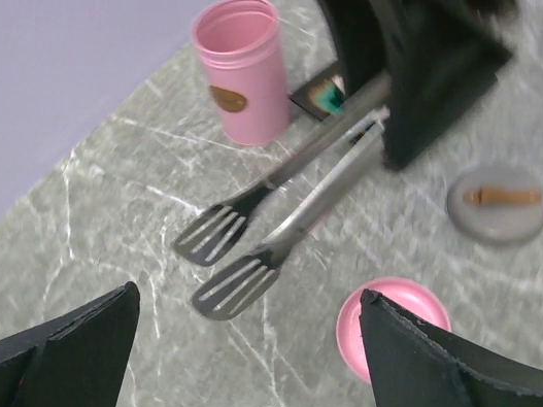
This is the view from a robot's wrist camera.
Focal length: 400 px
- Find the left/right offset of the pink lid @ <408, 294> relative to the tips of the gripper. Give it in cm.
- 15.7 cm to the right
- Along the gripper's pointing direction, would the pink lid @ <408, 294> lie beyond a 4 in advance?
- Yes
